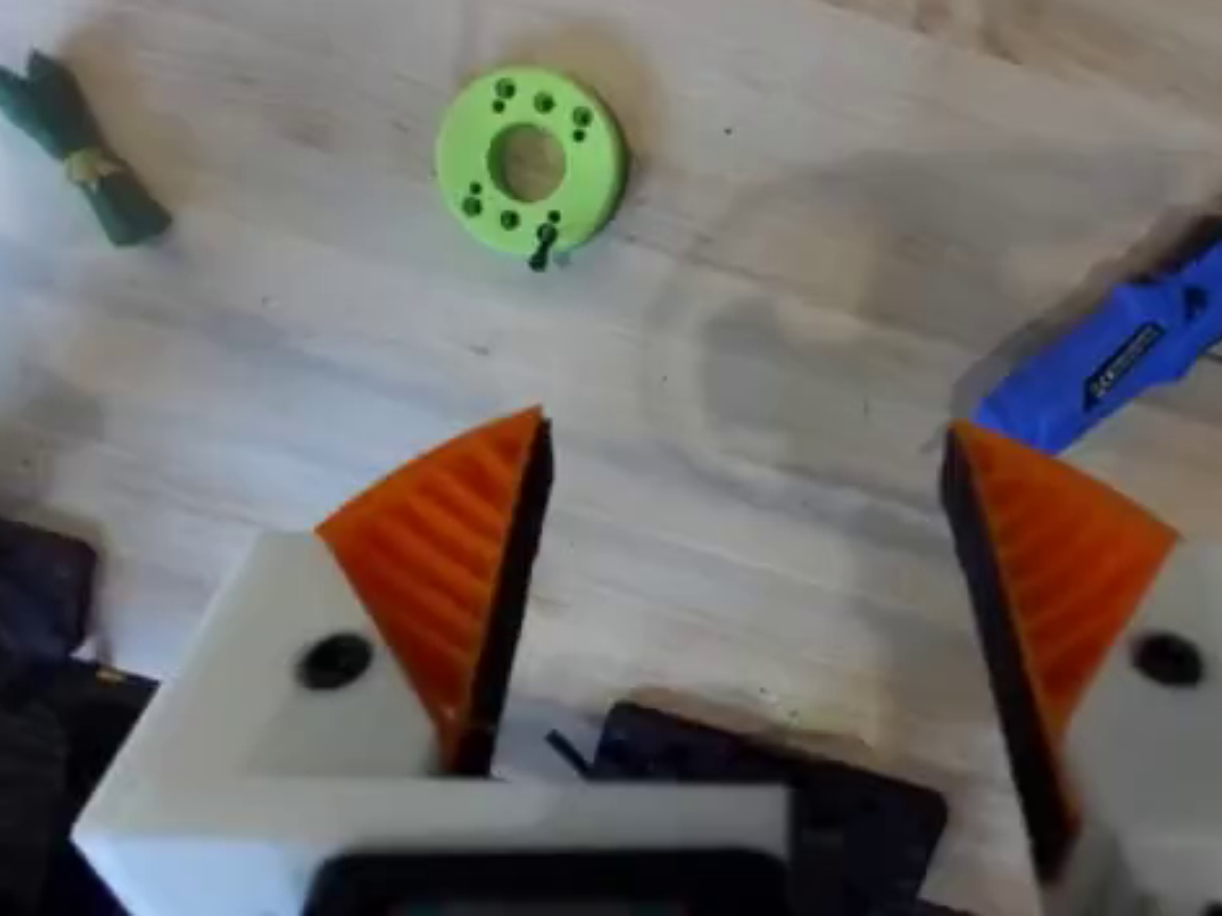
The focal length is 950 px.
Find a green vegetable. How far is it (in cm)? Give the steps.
Location: (79, 144)
Edges: (23, 73), (139, 242)
Span in pixels = √((139 - 23)² + (242 - 73)²) = 205 px
True span ≈ 9.4 cm
Distance = focal length × true span / span in pixels = 950 × 9.4 / 205 = 43.6 cm
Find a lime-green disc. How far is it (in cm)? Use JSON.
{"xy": [530, 164], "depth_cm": 47.0}
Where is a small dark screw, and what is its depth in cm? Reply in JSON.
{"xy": [543, 240], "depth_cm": 46.2}
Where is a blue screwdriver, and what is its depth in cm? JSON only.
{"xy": [1161, 323], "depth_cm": 44.1}
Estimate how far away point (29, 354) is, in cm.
50.2
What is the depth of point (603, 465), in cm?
50.6
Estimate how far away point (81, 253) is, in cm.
49.0
